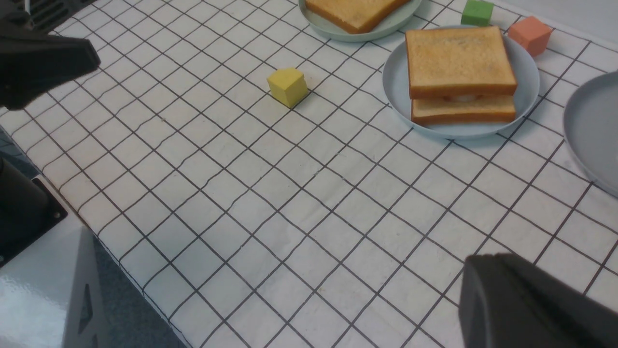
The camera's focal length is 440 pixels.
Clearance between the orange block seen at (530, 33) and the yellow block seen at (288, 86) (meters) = 0.268
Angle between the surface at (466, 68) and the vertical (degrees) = 82
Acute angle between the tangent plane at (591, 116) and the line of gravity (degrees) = 86
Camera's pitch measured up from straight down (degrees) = 34
